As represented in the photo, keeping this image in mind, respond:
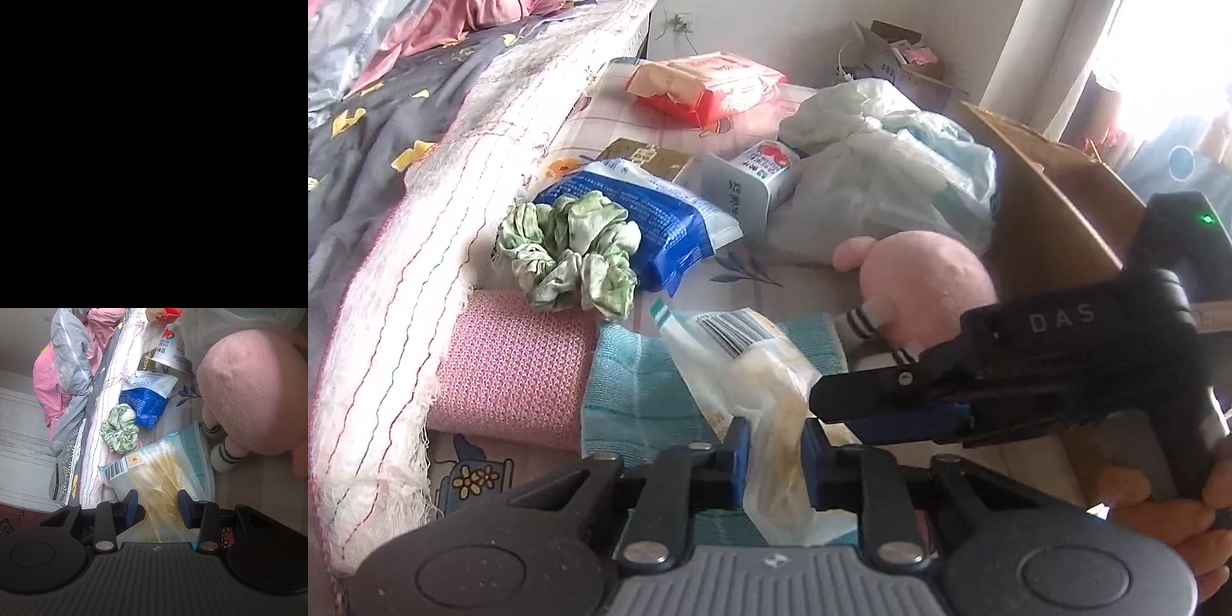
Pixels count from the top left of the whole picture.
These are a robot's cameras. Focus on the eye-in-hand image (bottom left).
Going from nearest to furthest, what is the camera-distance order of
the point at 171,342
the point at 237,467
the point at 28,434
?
the point at 237,467 < the point at 171,342 < the point at 28,434

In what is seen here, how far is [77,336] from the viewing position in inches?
25.59

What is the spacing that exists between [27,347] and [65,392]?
8.094ft

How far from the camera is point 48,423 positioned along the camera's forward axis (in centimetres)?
125.0

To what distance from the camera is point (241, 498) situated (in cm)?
14.6

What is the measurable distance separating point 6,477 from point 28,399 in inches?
53.06

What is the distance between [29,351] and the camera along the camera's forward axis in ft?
6.71

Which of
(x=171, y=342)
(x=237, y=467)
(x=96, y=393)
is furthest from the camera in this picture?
(x=96, y=393)

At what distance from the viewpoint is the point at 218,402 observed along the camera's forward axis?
10.7cm

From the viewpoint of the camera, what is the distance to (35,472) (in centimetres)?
227.3

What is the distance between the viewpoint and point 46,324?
1.58 m

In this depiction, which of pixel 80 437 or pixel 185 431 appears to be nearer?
pixel 185 431

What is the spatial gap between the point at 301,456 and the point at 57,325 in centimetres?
102.5

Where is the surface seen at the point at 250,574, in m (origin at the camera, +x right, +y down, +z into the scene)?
(0.030, 0.036, 0.041)

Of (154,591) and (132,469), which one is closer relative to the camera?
(154,591)

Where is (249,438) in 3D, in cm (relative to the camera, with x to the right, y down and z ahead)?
(6.2, -1.5, 10.3)

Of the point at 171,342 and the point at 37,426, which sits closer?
the point at 171,342

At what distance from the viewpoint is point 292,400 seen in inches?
2.78

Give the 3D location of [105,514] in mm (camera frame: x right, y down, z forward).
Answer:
(-24, 26, 81)

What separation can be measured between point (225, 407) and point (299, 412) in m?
0.05

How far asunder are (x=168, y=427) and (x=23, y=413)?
3.03 meters

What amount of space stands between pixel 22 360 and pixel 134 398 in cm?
360.6

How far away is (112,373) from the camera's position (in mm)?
364
